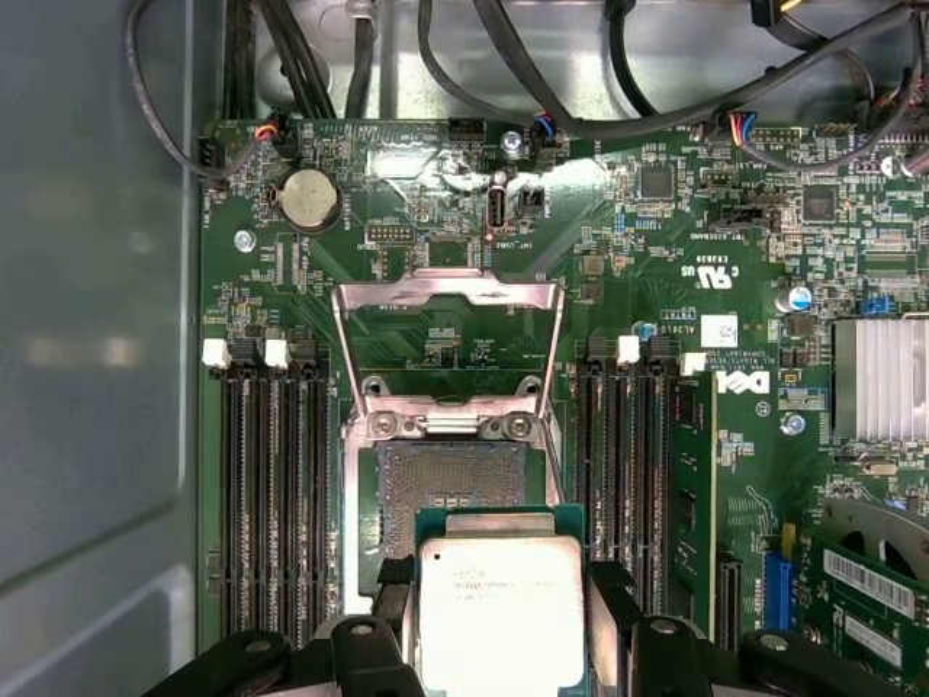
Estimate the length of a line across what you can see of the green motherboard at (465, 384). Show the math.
Physical size ~ 22.3 cm
Edges: (201, 384), (832, 384)
Size in the image = 832 - 201 = 631 px
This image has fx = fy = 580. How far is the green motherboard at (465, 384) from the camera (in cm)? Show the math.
Depth = focal length * physical size / size in the image = 580 * 22.3 / 631 = 20.5 cm
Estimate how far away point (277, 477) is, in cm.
20.1
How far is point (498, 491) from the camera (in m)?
0.199
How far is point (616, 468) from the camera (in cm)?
19.9
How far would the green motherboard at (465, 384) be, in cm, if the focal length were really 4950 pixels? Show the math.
Depth = focal length * physical size / size in the image = 4950 * 22.3 / 631 = 174.9 cm
